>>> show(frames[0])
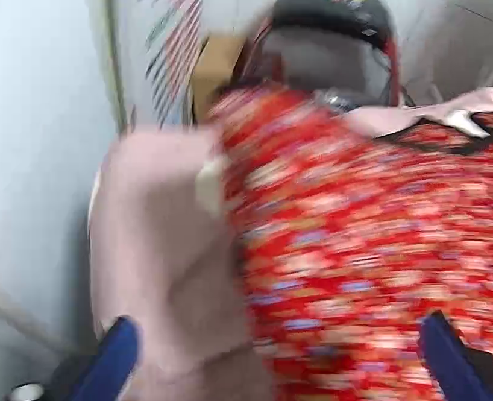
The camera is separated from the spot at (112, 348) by 96 millimetres.
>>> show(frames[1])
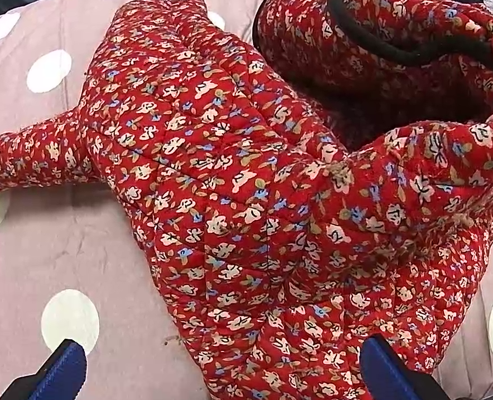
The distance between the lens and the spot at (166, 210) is 220 millimetres.
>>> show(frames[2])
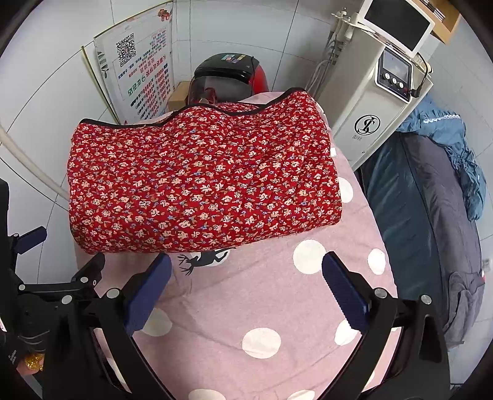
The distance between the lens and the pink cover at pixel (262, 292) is 299 millimetres.
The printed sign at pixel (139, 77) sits 597 millimetres from the camera.
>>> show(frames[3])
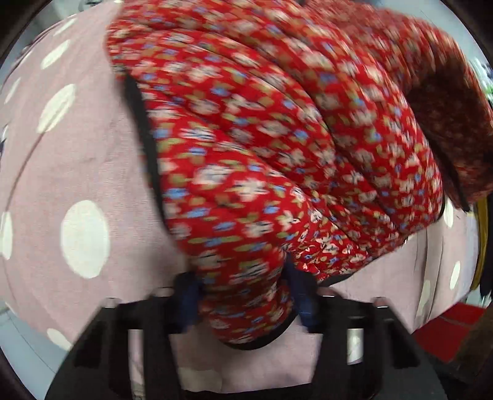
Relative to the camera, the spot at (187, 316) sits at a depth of 68 millimetres.
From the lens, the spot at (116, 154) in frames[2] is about 249 millimetres away.
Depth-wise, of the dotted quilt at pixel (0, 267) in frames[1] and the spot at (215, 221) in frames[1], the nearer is the spot at (215, 221) in frames[1].
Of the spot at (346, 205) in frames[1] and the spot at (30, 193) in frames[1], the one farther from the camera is the spot at (30, 193) in frames[1].
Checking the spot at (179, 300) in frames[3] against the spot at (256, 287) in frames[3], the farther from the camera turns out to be the spot at (256, 287) in frames[3].
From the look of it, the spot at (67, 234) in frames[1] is 326 millimetres from the camera.
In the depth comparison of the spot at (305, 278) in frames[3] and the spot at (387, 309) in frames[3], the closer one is the spot at (387, 309) in frames[3].
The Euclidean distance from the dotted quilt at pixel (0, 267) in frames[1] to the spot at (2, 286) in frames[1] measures 22 millimetres.
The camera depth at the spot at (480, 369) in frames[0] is 72 millimetres.
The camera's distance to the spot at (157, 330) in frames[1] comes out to 308 millimetres.
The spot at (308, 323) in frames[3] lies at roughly 63 millimetres from the camera.
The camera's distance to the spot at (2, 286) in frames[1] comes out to 304 millimetres.
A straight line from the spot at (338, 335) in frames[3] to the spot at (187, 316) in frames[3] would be 58 millimetres long.
